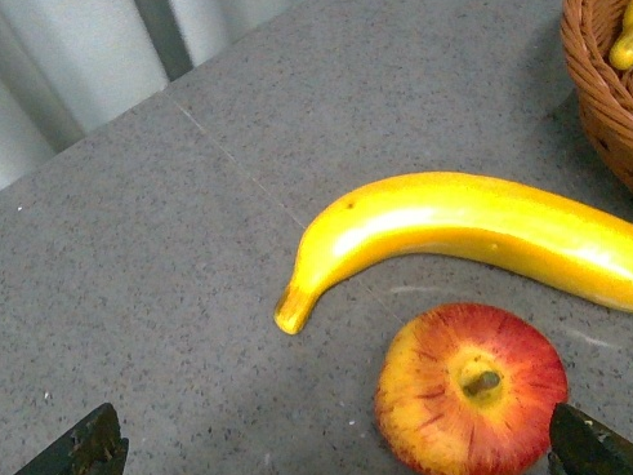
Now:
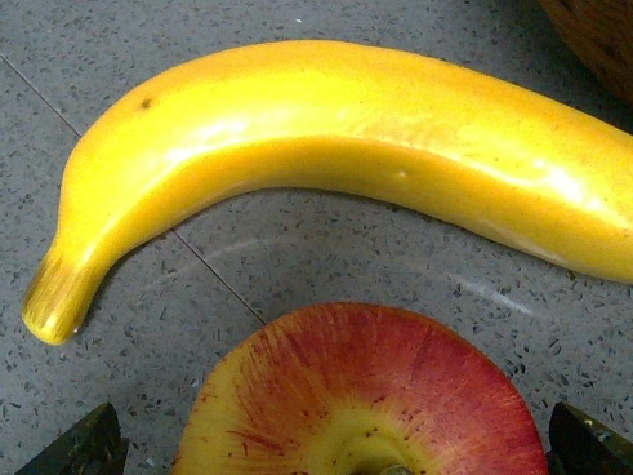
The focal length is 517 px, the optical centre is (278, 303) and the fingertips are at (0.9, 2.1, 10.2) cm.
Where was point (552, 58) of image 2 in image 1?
[599, 176]
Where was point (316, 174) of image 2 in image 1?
[442, 245]
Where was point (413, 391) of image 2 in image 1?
[498, 339]
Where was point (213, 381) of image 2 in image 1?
[401, 332]
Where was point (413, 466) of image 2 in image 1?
[498, 373]
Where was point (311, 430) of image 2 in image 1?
[449, 353]
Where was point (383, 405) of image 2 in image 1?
[483, 345]
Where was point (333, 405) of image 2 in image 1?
[459, 343]
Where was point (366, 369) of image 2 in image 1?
[476, 329]
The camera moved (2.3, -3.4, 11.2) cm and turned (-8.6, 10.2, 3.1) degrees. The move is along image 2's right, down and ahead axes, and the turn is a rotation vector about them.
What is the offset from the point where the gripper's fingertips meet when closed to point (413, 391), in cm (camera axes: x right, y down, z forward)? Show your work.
In image 1: (498, 339)
Lens distortion: small
With the camera's turn undone = (498, 339) rotated by (8.6, -10.2, -3.1) degrees = (396, 252)
Disparity in y = 252 - 391 = -139 px
Pixels from centre = 252 - 303 = -51 px
Depth = (focal length · move down - pixels from centre · move ahead) / disparity = (517 · (-3.4) - (-51) · 11.2) / (-139) = (-1757.8 - (-571.2)) / (-139) = -1186.6 / (-139) = 8.5 cm
Right of the camera = (x - centre x) · depth / focal length = (413 - 278) · 8.5 / 517 = 2.2 cm
Down from the camera = (y - centre y) · depth / focal length = (391 - 303) · 8.5 / 517 = 1.4 cm
From the fingertips = (right, down, depth) - fingertips = (2.2, 1.4, 8.5) - (0.9, 2.1, 10.2) = (1.3, -0.7, -1.7) cm
Would the fingertips close on that exact spot? maybe
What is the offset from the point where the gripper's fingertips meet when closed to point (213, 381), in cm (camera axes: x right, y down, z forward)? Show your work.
In image 1: (401, 332)
Lens distortion: small
With the camera's turn undone = (401, 332) rotated by (8.6, -10.2, -3.1) degrees = (306, 250)
Disparity in y = 250 - 381 = -131 px
Pixels from centre = 250 - 303 = -53 px
Depth = (focal length · move down - pixels from centre · move ahead) / disparity = (517 · (-3.4) - (-53) · 11.2) / (-131) = (-1757.8 - (-593.6)) / (-131) = -1164.2 / (-131) = 8.9 cm
Right of the camera = (x - centre x) · depth / focal length = (213 - 278) · 8.9 / 517 = -1.1 cm
Down from the camera = (y - centre y) · depth / focal length = (381 - 303) · 8.9 / 517 = 1.3 cm
From the fingertips = (right, down, depth) - fingertips = (-1.1, 1.3, 8.9) - (0.9, 2.1, 10.2) = (-2.0, -0.8, -1.3) cm
Would the fingertips close on that exact spot? maybe
